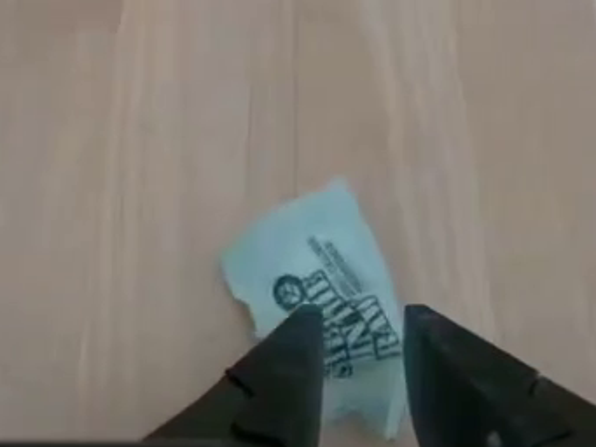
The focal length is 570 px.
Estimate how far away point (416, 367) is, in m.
0.095
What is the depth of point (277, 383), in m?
0.073
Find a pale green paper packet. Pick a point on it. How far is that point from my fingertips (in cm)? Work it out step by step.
Where the fingertips would meet: pixel (362, 330), depth ≈ 10.9 cm
Pale green paper packet: pixel (304, 259), depth ≈ 12.7 cm
Forward = object depth − fingertip depth = 12.7 − 10.9 = 1.8 cm
Right of the fingertips ≈ -1.1 cm
Down from the fingertips ≈ -1.3 cm
Distance = √(forward² + right² + down²) = √(1.8² + (-1.1)² + (-1.3)²) = 2.5 cm
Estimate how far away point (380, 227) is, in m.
0.137
